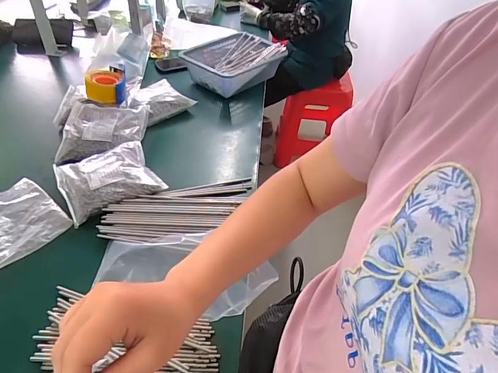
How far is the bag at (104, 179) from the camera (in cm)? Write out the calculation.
Edge pixels: (74, 226), (167, 185)
Actual span ≈ 22.5 cm
Apparent span = √((167 − 74)² + (226 − 185)²) = 102 px
Focal length ≈ 340 px
Depth = focal length × actual span / apparent span = 340 × 22.5 / 102 = 75.0 cm
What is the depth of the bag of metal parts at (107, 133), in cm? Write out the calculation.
Edge pixels: (62, 134), (148, 115)
Actual span ≈ 22.6 cm
Apparent span = √((148 − 62)² + (134 − 115)²) = 88 px
Depth = focal length × actual span / apparent span = 340 × 22.6 / 88 = 87.3 cm
